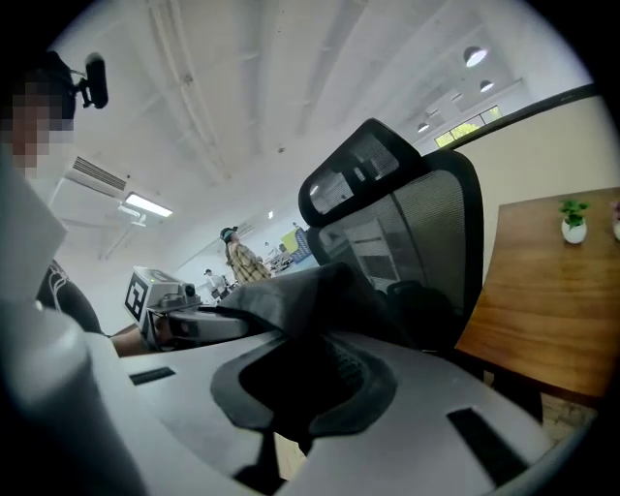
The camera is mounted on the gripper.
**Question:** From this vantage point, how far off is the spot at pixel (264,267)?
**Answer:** ~1.78 m

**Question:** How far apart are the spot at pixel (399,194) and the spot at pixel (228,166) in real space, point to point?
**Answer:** ~3.79 m

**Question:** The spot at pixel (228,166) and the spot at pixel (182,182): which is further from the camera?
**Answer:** The spot at pixel (228,166)

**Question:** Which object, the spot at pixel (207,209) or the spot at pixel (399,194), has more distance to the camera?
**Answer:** The spot at pixel (207,209)

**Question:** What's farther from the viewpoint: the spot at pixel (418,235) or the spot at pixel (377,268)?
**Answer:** The spot at pixel (377,268)

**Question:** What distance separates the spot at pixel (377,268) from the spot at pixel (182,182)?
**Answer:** ~3.81 m

